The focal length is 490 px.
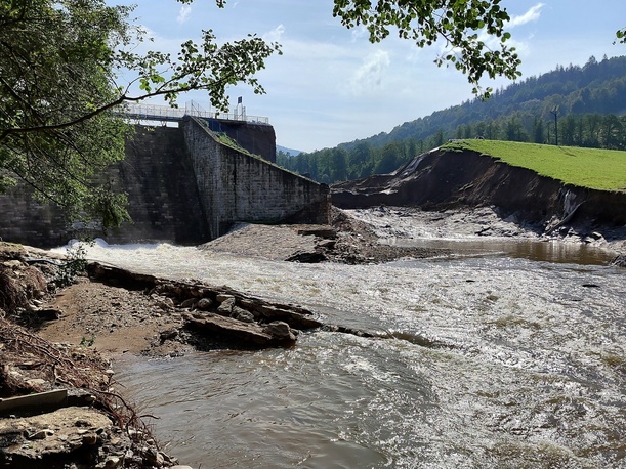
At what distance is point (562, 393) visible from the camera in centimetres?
709

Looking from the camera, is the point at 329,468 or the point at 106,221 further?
the point at 106,221

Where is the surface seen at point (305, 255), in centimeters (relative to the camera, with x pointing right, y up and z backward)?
(-34, -99, -2297)

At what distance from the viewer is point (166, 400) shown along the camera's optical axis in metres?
6.56

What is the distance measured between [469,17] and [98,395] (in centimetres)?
483

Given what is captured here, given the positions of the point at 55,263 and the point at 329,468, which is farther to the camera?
the point at 55,263

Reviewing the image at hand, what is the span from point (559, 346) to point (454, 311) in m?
3.22

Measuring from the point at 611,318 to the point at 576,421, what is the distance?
662cm

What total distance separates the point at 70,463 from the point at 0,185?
36.0 ft

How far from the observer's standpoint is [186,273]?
18.4 m

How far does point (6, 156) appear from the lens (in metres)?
10.7

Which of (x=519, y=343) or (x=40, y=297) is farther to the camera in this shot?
(x=40, y=297)

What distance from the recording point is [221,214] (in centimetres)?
3286

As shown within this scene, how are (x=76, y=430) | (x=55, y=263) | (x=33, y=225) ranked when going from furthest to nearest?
(x=33, y=225), (x=55, y=263), (x=76, y=430)

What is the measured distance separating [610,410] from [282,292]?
32.4 ft

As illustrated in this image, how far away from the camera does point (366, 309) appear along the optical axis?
1278 centimetres

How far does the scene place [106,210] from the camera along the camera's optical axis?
378 inches

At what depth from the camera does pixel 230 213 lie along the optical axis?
32429 millimetres

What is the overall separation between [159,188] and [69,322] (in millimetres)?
25520

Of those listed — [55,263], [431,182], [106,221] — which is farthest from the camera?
[431,182]

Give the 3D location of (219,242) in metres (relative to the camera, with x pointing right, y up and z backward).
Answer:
(-5.49, -0.46, -28.85)

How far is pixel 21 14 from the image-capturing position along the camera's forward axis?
4.87 metres

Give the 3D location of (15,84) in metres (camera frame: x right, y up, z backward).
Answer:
(-3.68, 1.86, -6.05)
